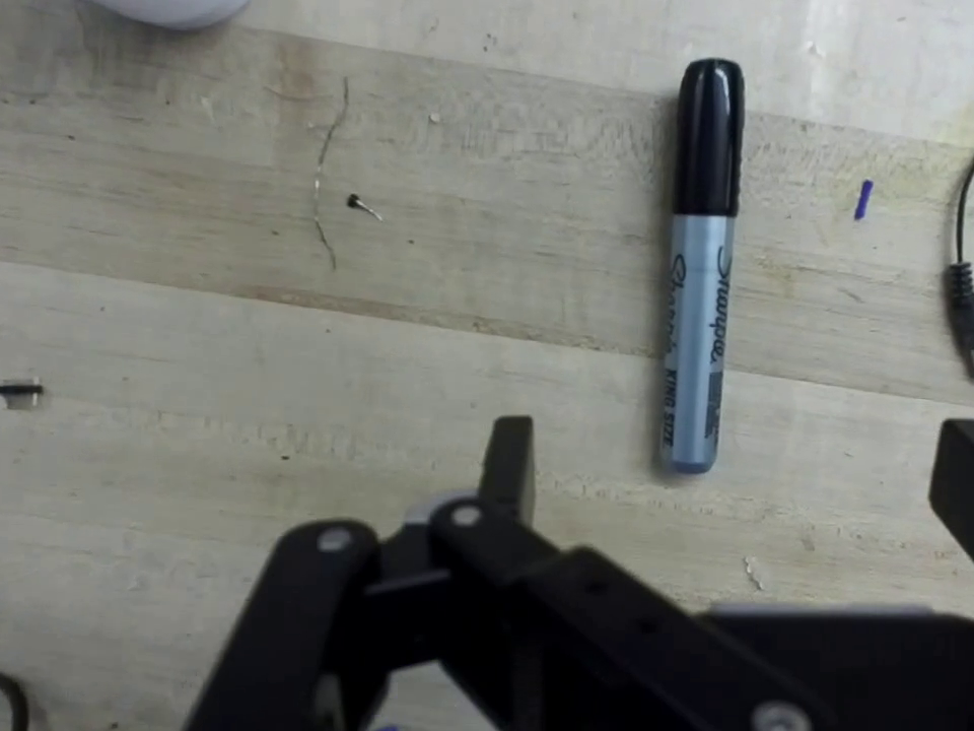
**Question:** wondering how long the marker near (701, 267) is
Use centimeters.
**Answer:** 13.8 centimeters

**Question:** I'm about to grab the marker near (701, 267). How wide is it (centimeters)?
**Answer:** 2.0 centimeters

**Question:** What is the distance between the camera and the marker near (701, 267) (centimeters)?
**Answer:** 24.6 centimeters

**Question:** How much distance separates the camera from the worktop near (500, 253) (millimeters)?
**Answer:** 267 millimeters

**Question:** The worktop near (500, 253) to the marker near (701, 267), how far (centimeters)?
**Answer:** 7.3 centimeters

